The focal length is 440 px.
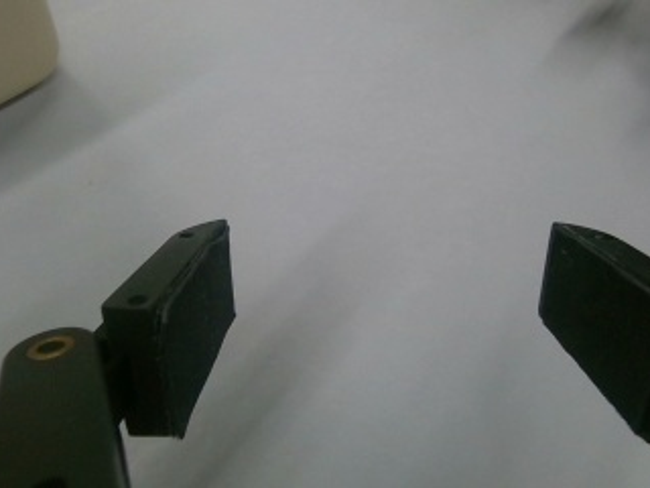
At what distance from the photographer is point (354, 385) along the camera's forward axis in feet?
0.498

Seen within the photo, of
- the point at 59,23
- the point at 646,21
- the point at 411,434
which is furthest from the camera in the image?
the point at 646,21

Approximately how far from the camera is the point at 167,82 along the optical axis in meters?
0.196

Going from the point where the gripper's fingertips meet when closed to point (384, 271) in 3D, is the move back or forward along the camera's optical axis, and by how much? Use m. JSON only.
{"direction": "forward", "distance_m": 0.064}

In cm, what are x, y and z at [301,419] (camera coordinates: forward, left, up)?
(14.3, 0.7, -5.7)

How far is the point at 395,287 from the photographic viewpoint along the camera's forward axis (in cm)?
17.2

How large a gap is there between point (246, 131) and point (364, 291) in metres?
0.086

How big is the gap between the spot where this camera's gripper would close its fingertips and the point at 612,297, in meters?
0.051

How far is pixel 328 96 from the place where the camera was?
0.212 m

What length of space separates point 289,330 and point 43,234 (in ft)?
0.297

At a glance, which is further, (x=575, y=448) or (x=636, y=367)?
(x=575, y=448)

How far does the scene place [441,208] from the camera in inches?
7.69

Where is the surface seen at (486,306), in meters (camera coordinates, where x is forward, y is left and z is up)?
(0.177, -0.066, -0.025)

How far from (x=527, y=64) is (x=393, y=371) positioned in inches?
8.24

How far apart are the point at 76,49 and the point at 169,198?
85mm

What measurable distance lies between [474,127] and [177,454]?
0.195m

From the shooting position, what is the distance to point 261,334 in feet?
0.503

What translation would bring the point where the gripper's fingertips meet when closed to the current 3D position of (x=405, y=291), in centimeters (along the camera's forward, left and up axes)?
(6.1, -1.7, -1.7)

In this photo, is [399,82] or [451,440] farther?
[399,82]

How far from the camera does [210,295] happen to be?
89 millimetres

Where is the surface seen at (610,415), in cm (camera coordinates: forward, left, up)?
(16.6, -11.1, -6.7)

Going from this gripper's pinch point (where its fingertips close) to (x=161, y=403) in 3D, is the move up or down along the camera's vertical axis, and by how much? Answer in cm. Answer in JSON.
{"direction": "down", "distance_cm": 2.3}

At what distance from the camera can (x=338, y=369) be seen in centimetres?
15.3

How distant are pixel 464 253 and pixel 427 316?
0.036 metres

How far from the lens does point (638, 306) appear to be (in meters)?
0.072

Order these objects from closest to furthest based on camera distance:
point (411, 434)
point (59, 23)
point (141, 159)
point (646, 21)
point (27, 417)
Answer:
point (27, 417)
point (411, 434)
point (141, 159)
point (59, 23)
point (646, 21)

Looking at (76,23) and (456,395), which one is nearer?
(456,395)
